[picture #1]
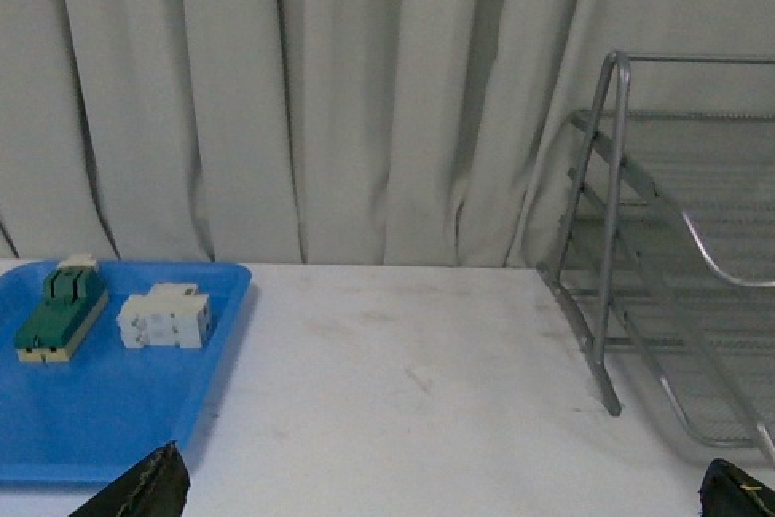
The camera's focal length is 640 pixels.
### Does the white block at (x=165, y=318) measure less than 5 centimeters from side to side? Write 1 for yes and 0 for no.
0

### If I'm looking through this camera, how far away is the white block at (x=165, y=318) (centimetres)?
57.9 centimeters

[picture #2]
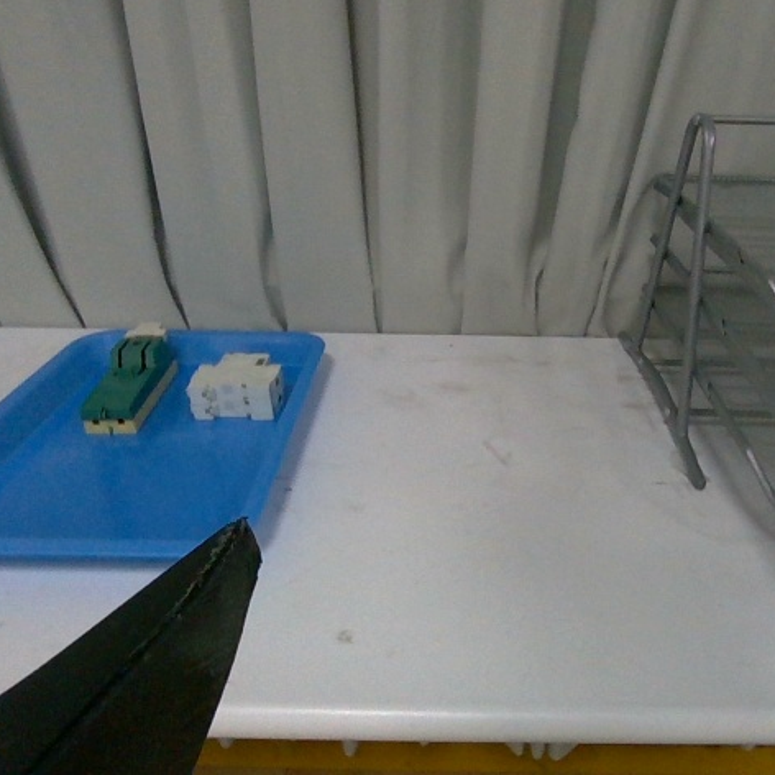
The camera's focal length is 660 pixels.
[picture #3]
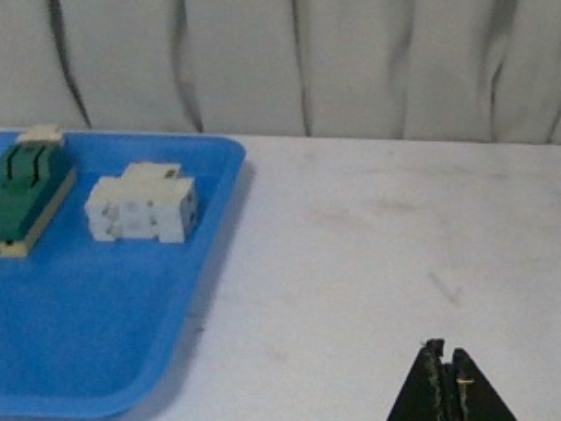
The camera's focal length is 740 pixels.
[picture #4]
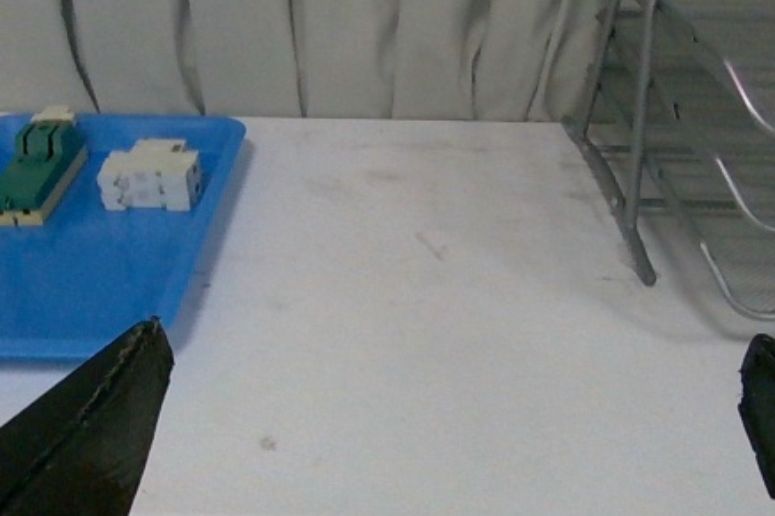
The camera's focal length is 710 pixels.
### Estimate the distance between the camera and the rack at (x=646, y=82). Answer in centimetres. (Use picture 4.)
52.5 centimeters

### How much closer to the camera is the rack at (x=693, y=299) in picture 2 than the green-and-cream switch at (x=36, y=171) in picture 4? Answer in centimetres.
8.0 centimeters

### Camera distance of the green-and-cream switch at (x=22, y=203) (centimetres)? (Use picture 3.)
57.2 centimeters

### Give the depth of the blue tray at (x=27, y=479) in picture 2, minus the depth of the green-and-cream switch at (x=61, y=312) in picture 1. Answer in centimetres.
-8.2 centimeters

